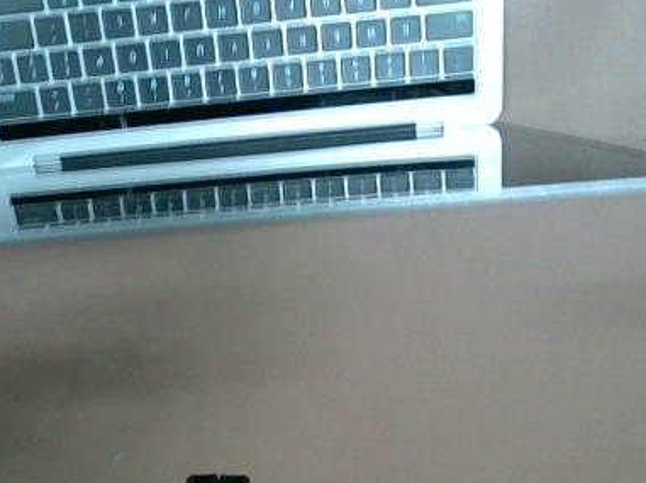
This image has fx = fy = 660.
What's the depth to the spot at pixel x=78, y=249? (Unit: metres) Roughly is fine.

That's 0.39 m.

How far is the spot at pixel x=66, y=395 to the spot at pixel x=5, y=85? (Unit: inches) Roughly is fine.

Straight line: 8 in.

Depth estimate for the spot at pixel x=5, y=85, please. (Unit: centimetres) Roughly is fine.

About 36 cm.

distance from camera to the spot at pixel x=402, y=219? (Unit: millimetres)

Roughly 400 mm.

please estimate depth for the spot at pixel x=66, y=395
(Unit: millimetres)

Its depth is about 415 mm.

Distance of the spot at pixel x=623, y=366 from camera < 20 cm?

no

